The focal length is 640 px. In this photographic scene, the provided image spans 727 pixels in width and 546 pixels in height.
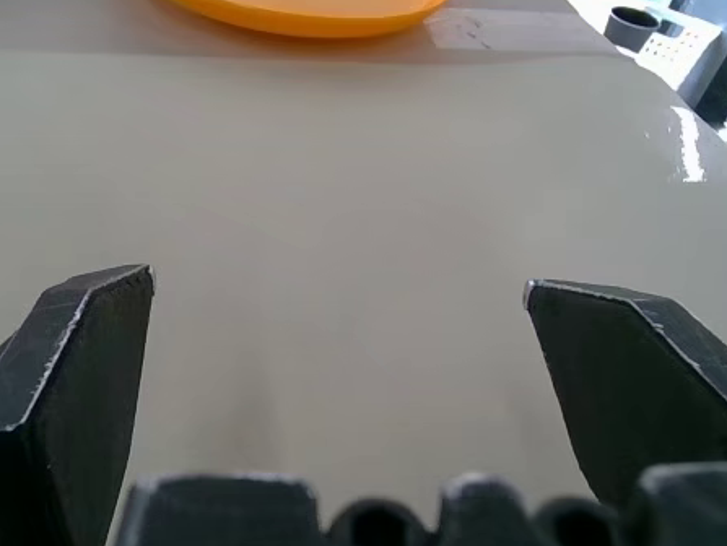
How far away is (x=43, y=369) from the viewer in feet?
0.20

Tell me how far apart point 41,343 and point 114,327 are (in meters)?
0.01

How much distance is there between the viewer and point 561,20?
0.43m

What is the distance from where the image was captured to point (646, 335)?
7.6 cm

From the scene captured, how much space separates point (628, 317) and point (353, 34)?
274 mm

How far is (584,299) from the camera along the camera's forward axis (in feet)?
0.29

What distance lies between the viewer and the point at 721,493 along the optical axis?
0.175ft

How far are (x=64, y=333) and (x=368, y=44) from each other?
0.31 m

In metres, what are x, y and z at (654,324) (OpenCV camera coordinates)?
(0.033, 0.006, 0.076)

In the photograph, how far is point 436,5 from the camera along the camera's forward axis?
34.4 centimetres

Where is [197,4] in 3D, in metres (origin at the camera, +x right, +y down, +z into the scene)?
(-0.080, -0.131, 0.301)

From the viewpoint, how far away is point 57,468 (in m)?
0.06

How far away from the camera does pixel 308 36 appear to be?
31.0 cm

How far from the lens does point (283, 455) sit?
149 millimetres

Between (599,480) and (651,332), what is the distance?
25mm

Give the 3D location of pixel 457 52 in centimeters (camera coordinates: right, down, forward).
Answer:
(5.2, -12.2, 35.8)
